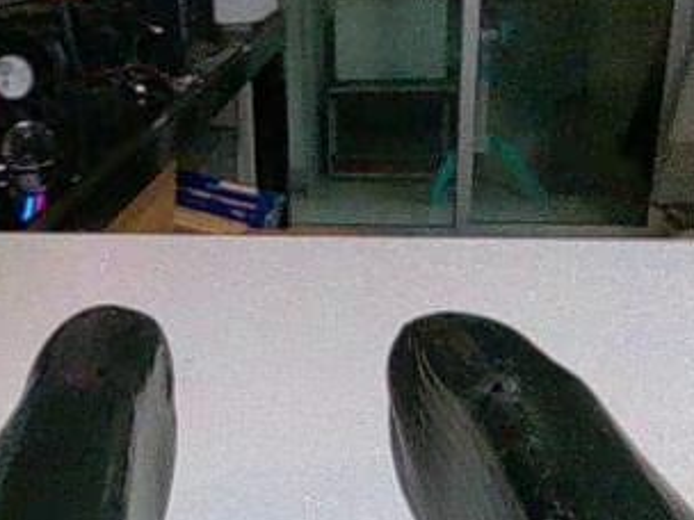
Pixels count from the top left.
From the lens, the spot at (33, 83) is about 911 millimeters away.
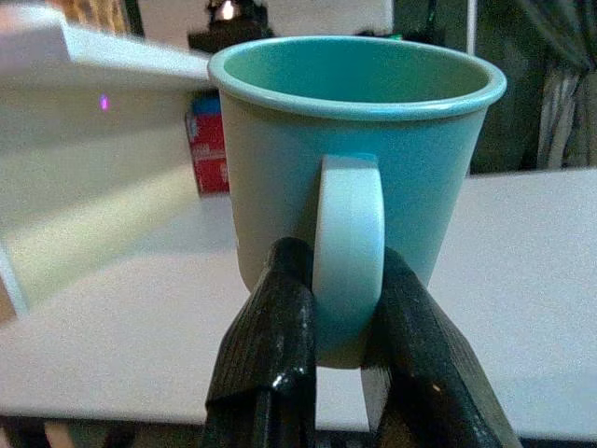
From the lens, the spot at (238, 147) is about 105 millimeters away.
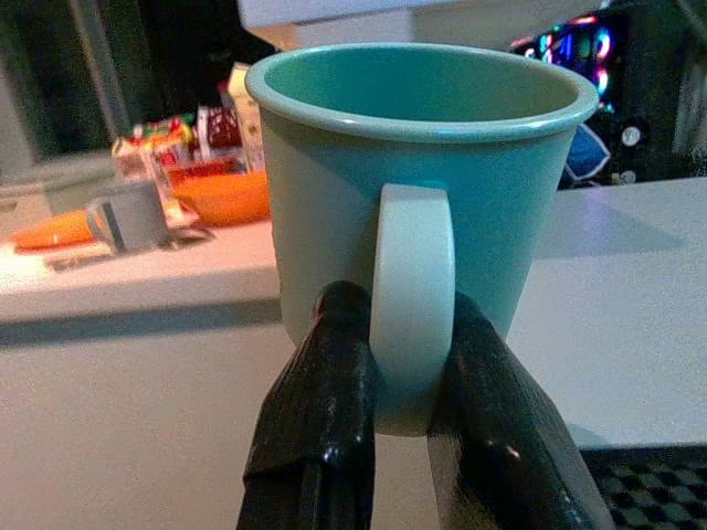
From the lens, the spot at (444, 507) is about 69 millimeters away.
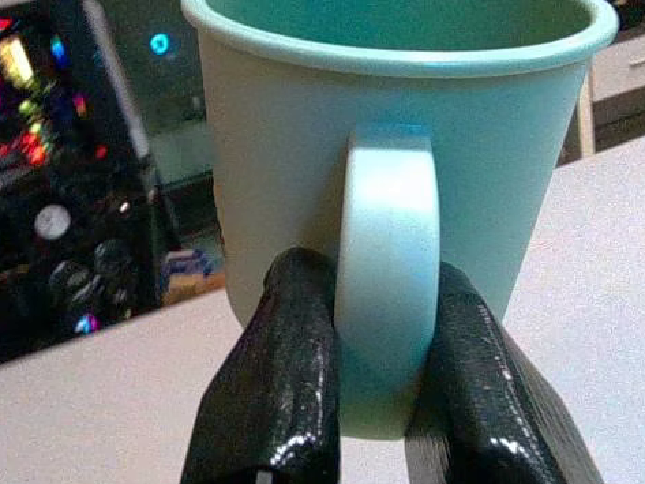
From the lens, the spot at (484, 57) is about 79 millimeters away.
